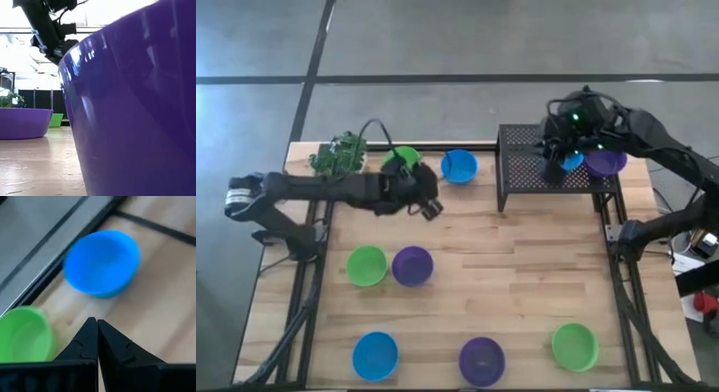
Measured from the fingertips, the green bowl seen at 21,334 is 0.252 meters away.
